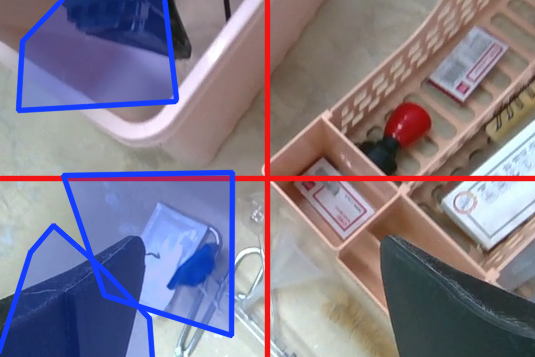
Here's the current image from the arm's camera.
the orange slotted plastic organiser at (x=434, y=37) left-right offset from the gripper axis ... right: 0.14 meters
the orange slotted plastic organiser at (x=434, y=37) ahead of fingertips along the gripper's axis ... 0.26 meters
